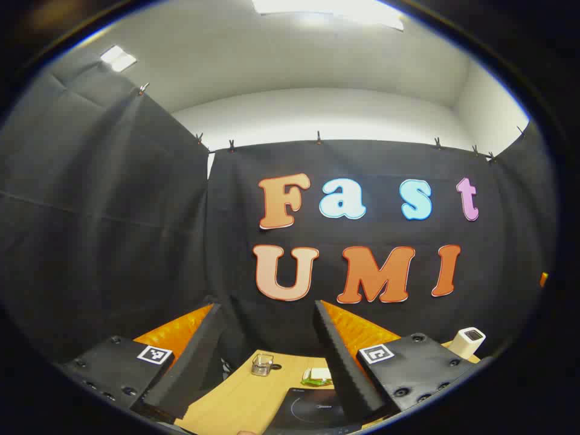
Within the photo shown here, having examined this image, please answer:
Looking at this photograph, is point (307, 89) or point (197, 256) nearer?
point (197, 256)

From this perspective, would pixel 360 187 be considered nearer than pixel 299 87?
Yes

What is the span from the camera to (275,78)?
233.3cm

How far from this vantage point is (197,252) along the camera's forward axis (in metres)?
0.978

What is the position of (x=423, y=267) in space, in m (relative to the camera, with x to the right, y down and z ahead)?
(0.670, 0.269, 0.760)

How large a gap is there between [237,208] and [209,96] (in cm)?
321.0

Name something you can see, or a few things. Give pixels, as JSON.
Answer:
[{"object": "wooden tabletop", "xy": [241, 399]}, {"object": "black induction cooktop", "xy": [311, 411]}, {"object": "little green dish", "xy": [317, 377]}, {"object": "small clear glass", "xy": [261, 364]}]

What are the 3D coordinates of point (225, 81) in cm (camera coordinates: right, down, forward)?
(-97.2, -259.6, 234.3)

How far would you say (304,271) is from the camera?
88.1cm

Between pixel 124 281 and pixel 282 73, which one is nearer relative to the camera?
pixel 124 281

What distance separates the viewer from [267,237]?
98.7 cm

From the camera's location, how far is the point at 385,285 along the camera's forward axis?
0.764m

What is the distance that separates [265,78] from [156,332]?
136.82 inches

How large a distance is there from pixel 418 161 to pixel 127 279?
4.729 ft

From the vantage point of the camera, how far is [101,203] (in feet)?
1.312

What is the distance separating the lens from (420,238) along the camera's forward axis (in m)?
0.777

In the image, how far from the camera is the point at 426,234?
0.778m

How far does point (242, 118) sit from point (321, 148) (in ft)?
7.304
